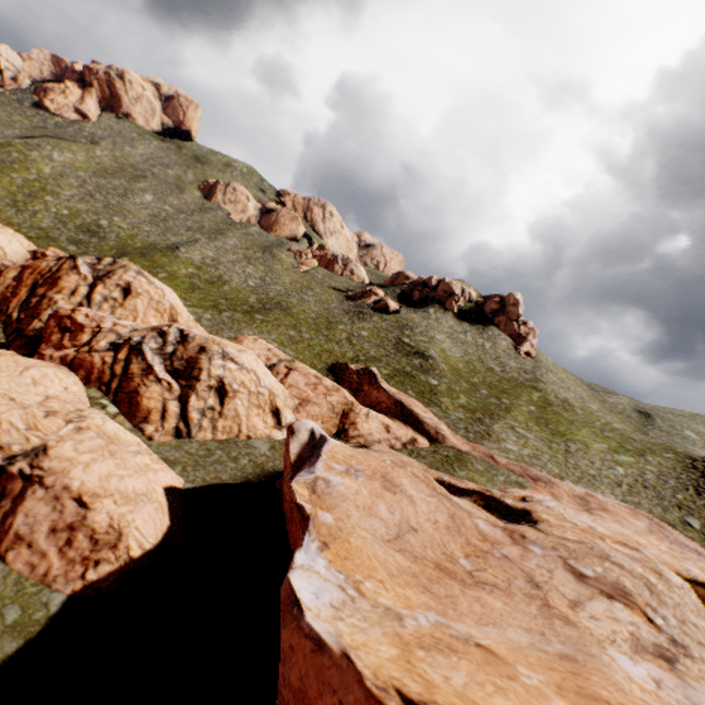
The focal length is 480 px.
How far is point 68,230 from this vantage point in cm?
6904

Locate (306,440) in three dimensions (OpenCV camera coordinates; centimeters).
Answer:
(-239, 463, 2463)

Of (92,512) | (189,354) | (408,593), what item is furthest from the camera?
(189,354)

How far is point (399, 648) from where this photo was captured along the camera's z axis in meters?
10.3

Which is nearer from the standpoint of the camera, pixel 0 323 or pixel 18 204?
pixel 0 323

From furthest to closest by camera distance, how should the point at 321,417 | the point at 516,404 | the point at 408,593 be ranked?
the point at 516,404 > the point at 321,417 > the point at 408,593

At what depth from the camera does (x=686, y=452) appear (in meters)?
57.7

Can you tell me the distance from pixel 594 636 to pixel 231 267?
71377 millimetres

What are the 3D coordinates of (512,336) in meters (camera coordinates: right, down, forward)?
(26.17, -2.29, 79.99)

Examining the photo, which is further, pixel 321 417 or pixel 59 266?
pixel 59 266

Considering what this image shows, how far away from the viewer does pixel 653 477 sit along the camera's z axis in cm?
4594

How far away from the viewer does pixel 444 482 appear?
30712 millimetres

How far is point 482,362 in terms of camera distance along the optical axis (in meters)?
67.7

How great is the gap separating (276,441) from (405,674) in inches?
1050

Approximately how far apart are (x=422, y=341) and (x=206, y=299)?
2969cm

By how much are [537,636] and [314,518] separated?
746 centimetres

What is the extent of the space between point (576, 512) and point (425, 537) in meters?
19.5

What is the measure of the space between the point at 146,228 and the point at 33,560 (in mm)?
69628

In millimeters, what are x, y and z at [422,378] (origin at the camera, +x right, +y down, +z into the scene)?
(8038, 3224, 55731)

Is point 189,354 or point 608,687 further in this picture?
point 189,354

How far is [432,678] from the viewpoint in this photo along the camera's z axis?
925 cm

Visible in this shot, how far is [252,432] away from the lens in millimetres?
34703

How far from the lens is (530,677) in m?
10.5
